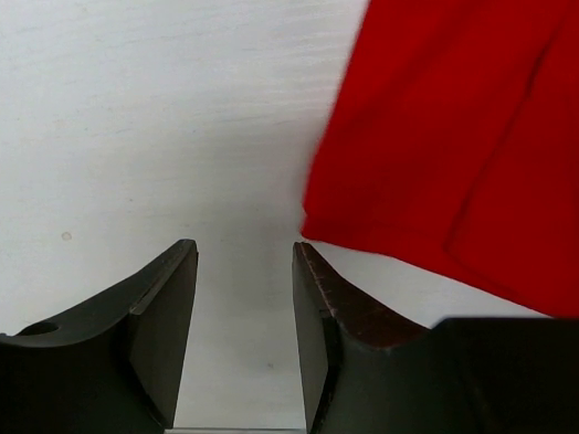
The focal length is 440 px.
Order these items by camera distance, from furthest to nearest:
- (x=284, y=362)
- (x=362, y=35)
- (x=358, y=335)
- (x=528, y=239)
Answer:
(x=284, y=362), (x=528, y=239), (x=362, y=35), (x=358, y=335)

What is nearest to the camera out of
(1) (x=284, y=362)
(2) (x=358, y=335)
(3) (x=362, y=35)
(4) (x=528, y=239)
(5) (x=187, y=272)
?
(2) (x=358, y=335)

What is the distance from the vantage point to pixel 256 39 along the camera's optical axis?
162mm

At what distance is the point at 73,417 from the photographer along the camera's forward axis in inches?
2.28

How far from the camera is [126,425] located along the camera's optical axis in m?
0.074

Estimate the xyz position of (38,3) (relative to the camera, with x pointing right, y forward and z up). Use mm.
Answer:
(-99, 160, 84)

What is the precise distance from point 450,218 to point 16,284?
0.215 meters

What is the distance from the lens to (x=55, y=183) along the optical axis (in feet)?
0.632

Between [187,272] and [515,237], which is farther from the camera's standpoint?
[515,237]

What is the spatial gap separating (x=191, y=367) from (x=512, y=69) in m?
0.203

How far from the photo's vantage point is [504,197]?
178mm

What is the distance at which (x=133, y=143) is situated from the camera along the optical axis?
7.19 inches

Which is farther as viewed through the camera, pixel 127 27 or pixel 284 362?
pixel 284 362

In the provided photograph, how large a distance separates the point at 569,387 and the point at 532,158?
159 mm

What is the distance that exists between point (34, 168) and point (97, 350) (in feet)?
0.535

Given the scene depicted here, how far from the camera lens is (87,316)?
8.0 centimetres

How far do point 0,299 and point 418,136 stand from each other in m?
0.225

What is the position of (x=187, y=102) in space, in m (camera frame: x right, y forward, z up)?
(-0.042, 0.174, 0.047)

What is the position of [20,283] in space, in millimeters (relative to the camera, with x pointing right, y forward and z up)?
(-141, 217, -35)

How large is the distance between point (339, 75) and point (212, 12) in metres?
0.054

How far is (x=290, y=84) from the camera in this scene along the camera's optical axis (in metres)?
0.169

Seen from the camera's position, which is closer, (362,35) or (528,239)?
(362,35)

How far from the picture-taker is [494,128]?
168 millimetres
